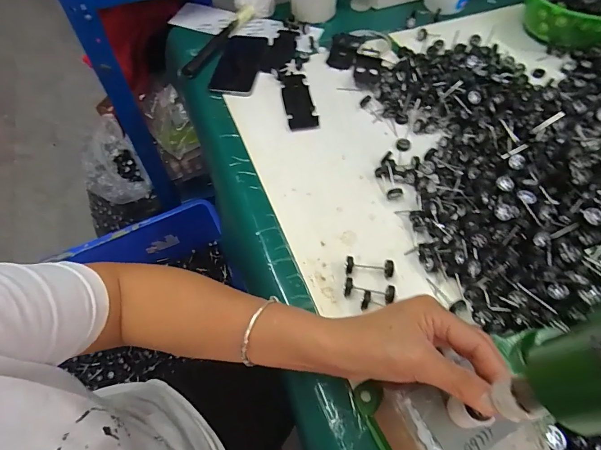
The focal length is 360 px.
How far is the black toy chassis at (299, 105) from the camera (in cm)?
57.2
